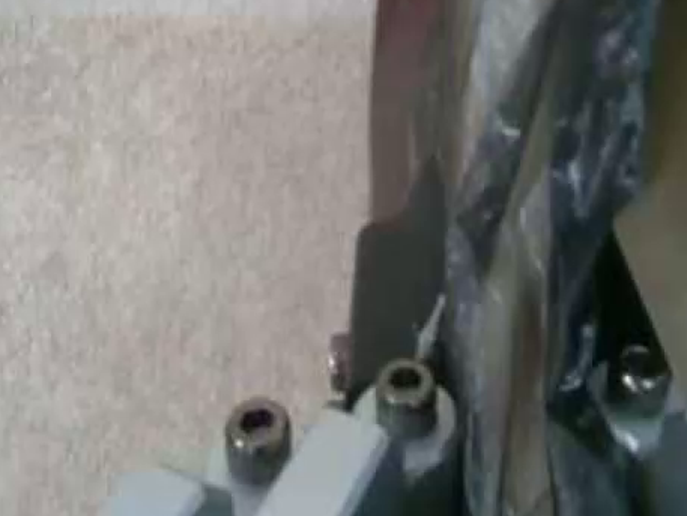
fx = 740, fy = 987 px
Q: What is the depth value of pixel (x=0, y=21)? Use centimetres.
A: 37.1 cm.
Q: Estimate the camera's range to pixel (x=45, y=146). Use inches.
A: 13.8 in.
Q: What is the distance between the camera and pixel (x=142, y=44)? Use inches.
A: 14.7 in.
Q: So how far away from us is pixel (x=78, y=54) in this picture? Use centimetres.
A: 36.8 cm.
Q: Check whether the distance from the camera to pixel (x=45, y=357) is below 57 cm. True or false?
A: True.
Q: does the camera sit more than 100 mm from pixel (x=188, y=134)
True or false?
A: True.
